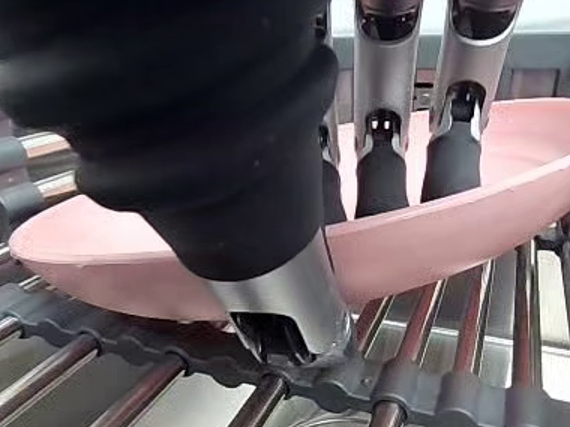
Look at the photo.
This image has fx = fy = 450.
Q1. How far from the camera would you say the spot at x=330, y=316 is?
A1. Around 8.5 cm.

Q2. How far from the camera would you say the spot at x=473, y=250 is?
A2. Around 9.6 cm.

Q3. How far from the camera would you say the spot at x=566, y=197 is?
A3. Around 9.8 cm.

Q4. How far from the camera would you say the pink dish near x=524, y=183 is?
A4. Around 9.0 cm.

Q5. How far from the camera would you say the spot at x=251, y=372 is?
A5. Around 12.4 cm.

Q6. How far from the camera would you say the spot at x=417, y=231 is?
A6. Around 8.8 cm.

